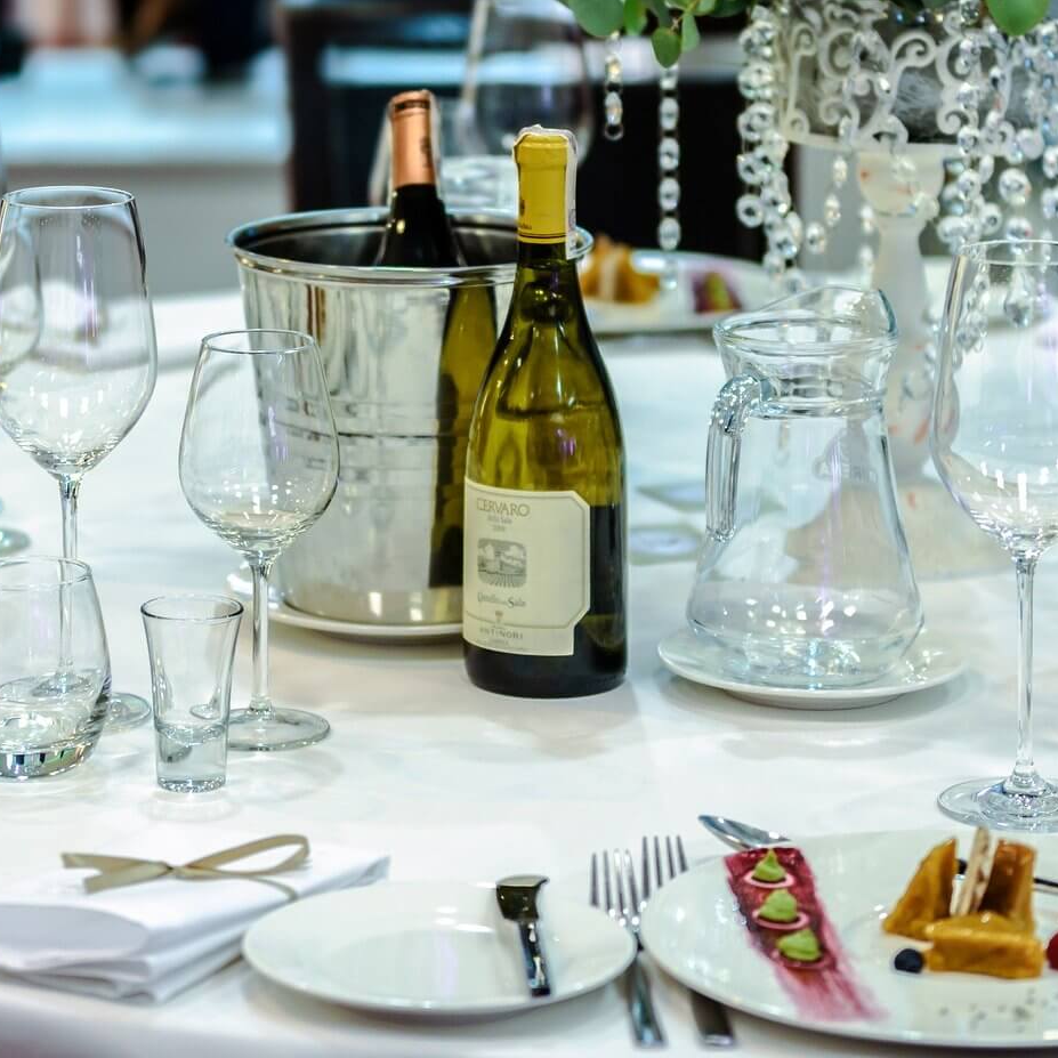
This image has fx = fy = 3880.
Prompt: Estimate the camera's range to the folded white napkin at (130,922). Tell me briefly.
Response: Around 5.3 feet.

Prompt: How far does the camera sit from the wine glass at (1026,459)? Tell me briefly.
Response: 5.9 feet, roughly.

